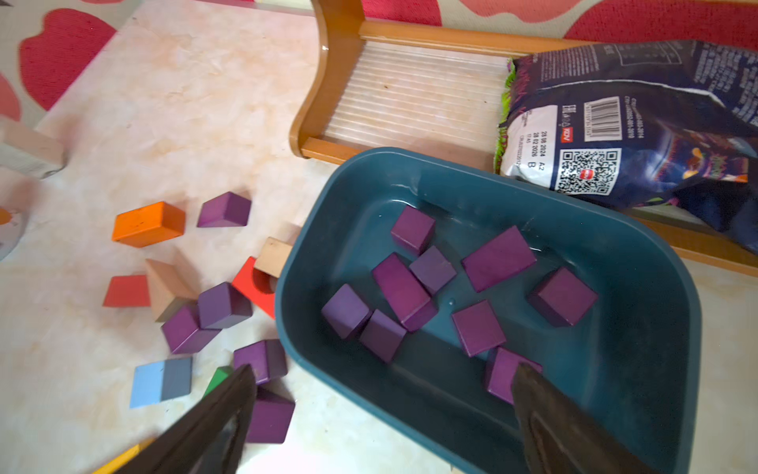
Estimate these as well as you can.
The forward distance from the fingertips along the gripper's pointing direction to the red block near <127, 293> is 0.151m.
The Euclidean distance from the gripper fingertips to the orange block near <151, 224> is 0.308m.
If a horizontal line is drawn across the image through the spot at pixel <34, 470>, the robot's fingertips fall above it.
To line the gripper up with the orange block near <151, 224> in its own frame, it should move 0.243m to the left and 0.034m down.
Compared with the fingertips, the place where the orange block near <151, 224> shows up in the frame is higher.
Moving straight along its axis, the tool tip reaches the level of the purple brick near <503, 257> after 0.114m.
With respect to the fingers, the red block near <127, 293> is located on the left.
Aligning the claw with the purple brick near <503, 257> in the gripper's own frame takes 0.094m to the right and 0.024m down.
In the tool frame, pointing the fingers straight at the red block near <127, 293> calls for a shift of 0.263m to the left and 0.091m down.
